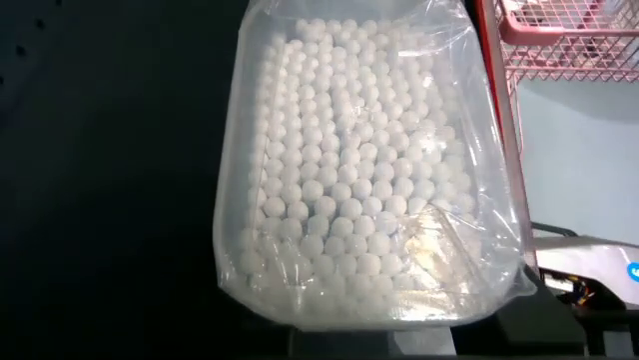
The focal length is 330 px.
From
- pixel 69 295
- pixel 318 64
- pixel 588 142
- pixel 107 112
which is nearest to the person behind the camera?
pixel 318 64

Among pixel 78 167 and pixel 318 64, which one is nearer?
pixel 318 64

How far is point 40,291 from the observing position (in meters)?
0.171

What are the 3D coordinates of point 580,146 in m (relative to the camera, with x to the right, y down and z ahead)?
(0.856, -0.123, 1.052)

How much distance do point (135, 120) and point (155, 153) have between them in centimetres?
3.2

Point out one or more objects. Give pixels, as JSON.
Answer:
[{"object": "pink cart", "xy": [579, 40]}]

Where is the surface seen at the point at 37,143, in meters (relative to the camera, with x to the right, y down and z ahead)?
(-0.179, -0.026, 0.209)

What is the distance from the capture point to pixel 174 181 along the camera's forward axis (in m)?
0.194

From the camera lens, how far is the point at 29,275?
0.571ft

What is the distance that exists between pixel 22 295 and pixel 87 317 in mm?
38

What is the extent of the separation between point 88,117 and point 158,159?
0.064 metres

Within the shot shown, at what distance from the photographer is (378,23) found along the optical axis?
4.10 inches

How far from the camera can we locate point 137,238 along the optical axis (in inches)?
7.12

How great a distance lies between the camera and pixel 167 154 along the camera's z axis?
0.202 m

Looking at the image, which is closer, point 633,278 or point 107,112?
point 107,112

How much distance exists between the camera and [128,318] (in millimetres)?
165

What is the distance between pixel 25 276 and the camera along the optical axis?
174 mm

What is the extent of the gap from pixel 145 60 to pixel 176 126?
0.066 metres
